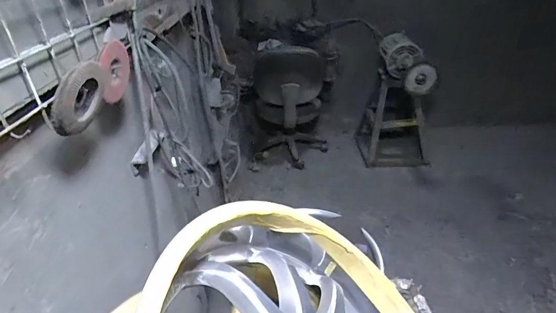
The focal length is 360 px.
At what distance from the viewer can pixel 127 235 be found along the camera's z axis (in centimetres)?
67.9

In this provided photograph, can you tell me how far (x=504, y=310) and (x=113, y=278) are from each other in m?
1.346

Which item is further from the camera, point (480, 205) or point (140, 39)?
point (480, 205)

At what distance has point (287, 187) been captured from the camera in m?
1.949

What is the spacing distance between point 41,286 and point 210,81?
88.6 centimetres

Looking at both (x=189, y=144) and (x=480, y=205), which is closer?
(x=189, y=144)

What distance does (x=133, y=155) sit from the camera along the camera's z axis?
691mm

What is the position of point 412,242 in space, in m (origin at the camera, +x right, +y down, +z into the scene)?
(0.599, 0.383, 1.579)

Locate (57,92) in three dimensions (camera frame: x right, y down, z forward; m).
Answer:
(-0.246, -0.072, 0.400)

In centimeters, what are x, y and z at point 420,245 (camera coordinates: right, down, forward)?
(62.8, 39.4, 156.3)

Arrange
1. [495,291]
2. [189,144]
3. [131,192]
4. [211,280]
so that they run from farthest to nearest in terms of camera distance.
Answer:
1. [495,291]
2. [189,144]
3. [131,192]
4. [211,280]

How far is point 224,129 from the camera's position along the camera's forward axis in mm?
1474

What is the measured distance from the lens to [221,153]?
1.528 metres

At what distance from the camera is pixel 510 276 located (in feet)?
4.582

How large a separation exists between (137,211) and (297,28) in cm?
141.4

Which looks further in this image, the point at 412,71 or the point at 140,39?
the point at 412,71

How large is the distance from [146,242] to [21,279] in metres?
0.310

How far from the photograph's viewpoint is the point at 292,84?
1815mm

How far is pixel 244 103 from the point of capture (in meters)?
1.931

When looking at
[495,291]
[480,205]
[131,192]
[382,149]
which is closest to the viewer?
[131,192]

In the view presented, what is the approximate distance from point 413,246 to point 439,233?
16.3 cm

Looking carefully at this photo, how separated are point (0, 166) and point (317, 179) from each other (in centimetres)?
170.4

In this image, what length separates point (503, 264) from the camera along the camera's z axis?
144.0 cm
